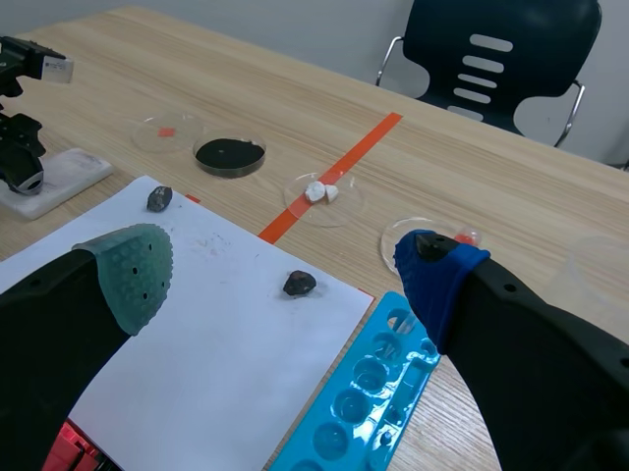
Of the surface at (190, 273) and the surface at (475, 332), the surface at (190, 273) is lower.
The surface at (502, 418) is 201mm above the tabletop.
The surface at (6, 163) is 68mm above the tabletop.
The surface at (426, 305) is 196mm above the tabletop.
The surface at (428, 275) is 205mm above the tabletop.
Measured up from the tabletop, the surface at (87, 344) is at 200mm.
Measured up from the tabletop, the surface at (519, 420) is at 206mm.
